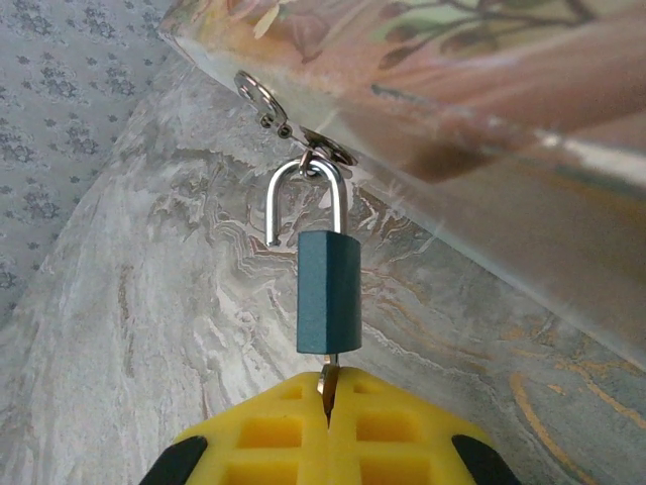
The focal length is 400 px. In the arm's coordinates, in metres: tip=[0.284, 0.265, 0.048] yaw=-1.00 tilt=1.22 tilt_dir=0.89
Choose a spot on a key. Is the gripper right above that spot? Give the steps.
Key: at (324, 388)
Where the gripper would land: (402, 418)
Gap right in the picture ≈ 0.008 m, after correcting for the viewing angle (in raw pixels, the point is left of the landing spot)
Gap up in the picture ≈ -0.004 m
Picture right, in the arm's axes = (cos(yaw), sin(yaw)) = (cos(-1.00), sin(-1.00)) = (0.540, -0.841)
Picture up, in the arm's axes = (-sin(yaw), cos(yaw)) = (0.841, 0.540)
Move = gap right × picture right + gap up × picture up = 0.008 × (0.540, -0.841) + (-0.004) × (0.841, 0.540) = (0.001, -0.009) m
Goal = tip + move = (0.284, 0.265) + (0.001, -0.009) = (0.285, 0.256) m
Length of the move = √(0.001² + (-0.009)²) = 0.009 m
Lined up (within 0.02 m)? 0.009 < 0.02, so yes
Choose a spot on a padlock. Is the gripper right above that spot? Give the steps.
Padlock: at (328, 290)
Where the gripper would land: (402, 418)
Gap right in the picture ≈ 0.018 m, after correcting for the viewing angle (in raw pixels, the point is left of the landing spot)
Gap up in the picture ≈ 0.011 m
Picture right, in the arm's axes = (cos(yaw), sin(yaw)) = (cos(-1.00), sin(-1.00)) = (0.540, -0.841)
Picture up, in the arm's axes = (-sin(yaw), cos(yaw)) = (0.841, 0.540)
Move = gap right × picture right + gap up × picture up = 0.018 × (0.540, -0.841) + 0.011 × (0.841, 0.540) = (0.019, -0.009) m
Goal = tip + move = (0.284, 0.265) + (0.019, -0.009) = (0.303, 0.256) m
Length of the move = √(0.019² + (-0.009)²) = 0.021 m
Lined up (within 0.02 m)? 0.021 ≥ 0.02, so no
